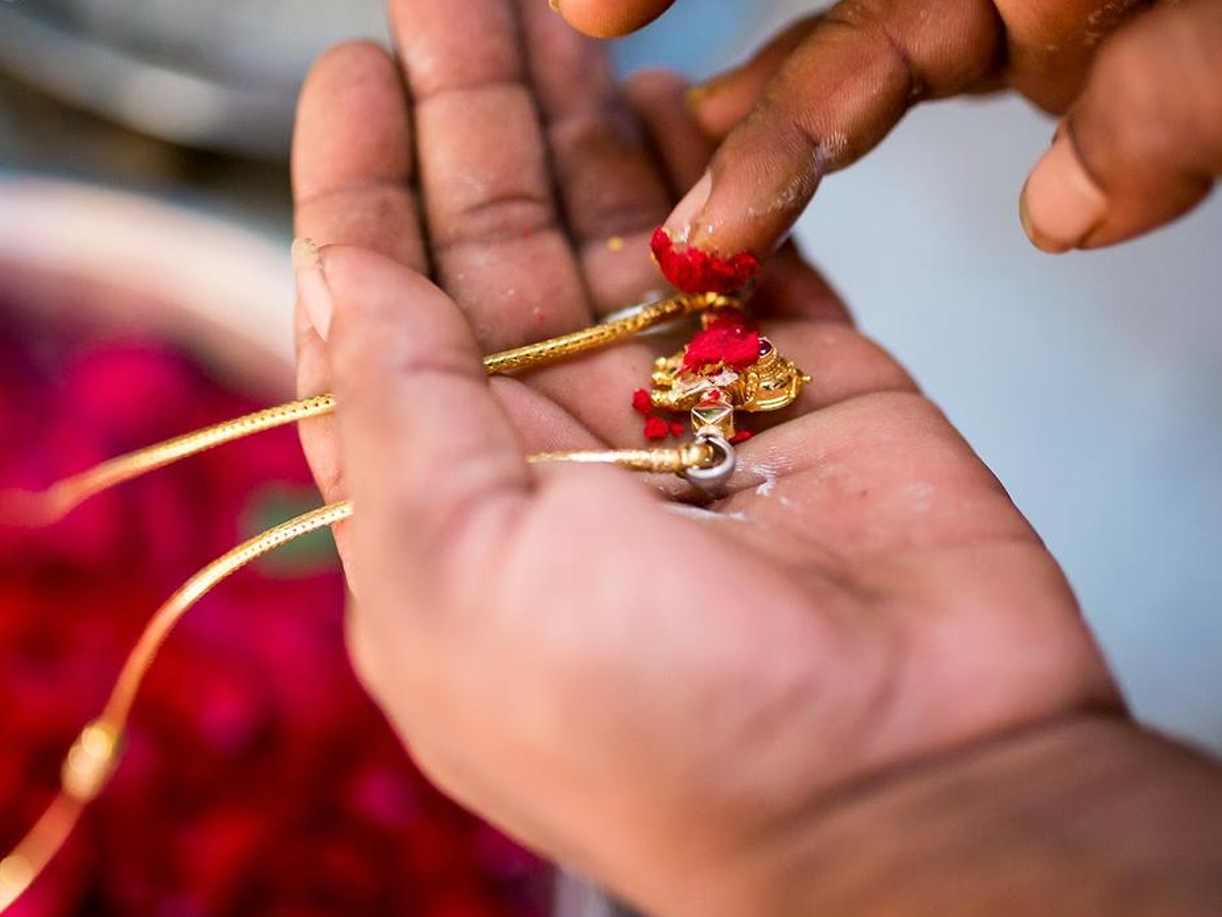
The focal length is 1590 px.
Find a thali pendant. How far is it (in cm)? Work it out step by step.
Location: (718, 382)
Edges: (641, 412), (782, 356)
Size in the image = √((782 − 641)² + (412 − 356)²) = 152 px
Physical size ≈ 2.0 cm
Depth = focal length × physical size / size in the image = 1590 × 2.0 / 152 = 20.9 cm
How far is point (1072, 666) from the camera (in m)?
0.167
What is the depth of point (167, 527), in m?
0.266
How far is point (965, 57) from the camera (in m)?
0.222
